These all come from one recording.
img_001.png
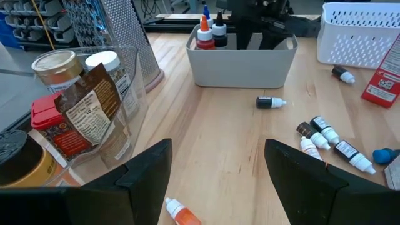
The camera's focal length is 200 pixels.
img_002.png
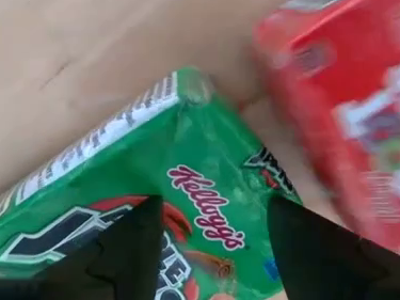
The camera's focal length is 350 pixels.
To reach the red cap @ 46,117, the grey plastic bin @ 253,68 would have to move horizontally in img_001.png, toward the left.
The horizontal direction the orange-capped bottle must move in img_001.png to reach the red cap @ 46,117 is left.
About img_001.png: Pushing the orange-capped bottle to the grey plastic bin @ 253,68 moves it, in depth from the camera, farther
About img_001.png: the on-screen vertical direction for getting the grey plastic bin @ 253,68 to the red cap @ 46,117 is down
